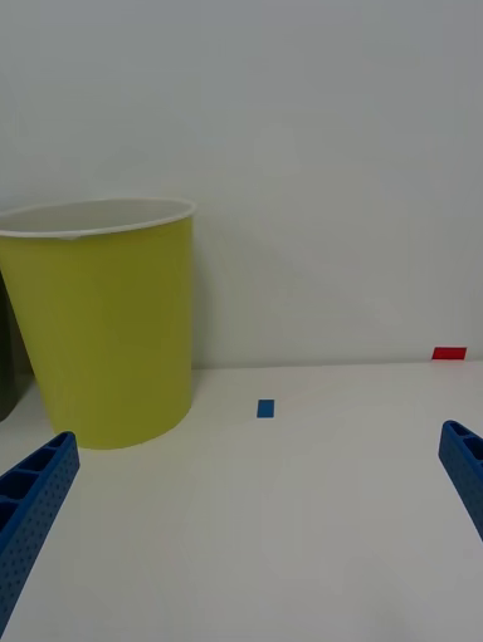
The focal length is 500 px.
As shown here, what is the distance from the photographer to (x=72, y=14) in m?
0.525

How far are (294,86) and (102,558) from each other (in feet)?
1.592

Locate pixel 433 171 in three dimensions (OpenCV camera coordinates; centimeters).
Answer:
(21.2, -16.6, 53.3)

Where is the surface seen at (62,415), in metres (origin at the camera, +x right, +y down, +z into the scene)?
(-0.185, 0.097, 0.519)

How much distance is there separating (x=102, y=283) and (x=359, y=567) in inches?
11.93

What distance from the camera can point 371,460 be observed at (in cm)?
45.5

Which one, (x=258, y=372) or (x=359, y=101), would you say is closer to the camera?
(x=359, y=101)

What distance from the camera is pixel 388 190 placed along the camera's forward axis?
21.65 inches

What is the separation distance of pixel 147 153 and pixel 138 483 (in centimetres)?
36.4

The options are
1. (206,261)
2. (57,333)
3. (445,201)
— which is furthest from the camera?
(206,261)

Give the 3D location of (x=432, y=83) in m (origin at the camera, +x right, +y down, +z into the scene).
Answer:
(0.199, -0.249, 0.498)

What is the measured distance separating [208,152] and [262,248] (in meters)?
0.128

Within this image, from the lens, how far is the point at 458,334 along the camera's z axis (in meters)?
0.612

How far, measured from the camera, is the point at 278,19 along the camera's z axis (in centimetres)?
49.4

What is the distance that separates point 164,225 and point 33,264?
0.121 m

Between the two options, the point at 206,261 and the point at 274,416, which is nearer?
the point at 274,416

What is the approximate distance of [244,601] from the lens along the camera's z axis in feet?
1.117

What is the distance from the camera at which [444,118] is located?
511 mm

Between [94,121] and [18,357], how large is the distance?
33.3cm

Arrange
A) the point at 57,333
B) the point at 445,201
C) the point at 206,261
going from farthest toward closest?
the point at 206,261 → the point at 445,201 → the point at 57,333

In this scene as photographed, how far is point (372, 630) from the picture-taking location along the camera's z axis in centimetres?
30.9

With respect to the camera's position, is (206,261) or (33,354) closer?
(33,354)

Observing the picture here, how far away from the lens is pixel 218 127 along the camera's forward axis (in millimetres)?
550
